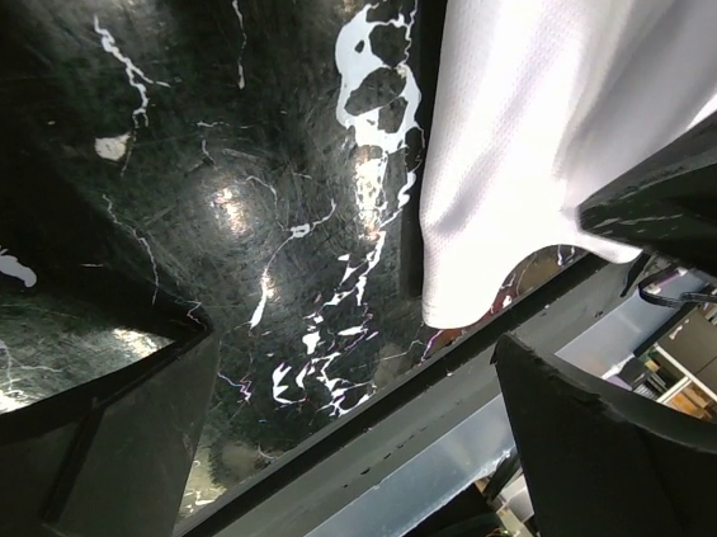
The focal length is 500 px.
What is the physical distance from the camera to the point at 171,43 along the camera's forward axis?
88mm

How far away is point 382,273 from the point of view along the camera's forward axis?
18.5cm

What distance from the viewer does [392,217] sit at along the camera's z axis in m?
0.165

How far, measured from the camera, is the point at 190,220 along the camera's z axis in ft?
0.385

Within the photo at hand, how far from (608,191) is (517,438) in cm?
10.4

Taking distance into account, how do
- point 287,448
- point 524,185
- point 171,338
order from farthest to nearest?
point 287,448, point 524,185, point 171,338

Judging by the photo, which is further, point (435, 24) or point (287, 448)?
point (287, 448)

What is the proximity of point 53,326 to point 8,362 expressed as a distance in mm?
13

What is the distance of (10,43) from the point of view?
7.5 centimetres

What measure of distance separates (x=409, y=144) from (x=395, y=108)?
0.60 inches

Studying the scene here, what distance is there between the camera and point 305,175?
129 mm

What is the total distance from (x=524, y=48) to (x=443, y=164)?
0.122ft

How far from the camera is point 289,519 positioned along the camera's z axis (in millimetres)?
326

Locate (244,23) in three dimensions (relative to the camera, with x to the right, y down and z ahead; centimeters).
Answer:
(-2.2, -4.6, 9.3)

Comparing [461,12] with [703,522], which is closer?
[703,522]

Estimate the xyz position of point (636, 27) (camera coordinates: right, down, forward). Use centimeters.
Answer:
(9.3, -8.0, 16.4)

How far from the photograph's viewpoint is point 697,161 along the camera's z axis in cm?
14.6

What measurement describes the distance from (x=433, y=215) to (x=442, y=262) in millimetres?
23

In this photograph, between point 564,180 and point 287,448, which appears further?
point 287,448

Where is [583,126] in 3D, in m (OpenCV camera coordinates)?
(0.083, -0.053, 0.182)

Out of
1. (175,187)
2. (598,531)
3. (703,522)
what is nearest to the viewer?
(703,522)

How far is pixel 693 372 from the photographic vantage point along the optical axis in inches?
155.02
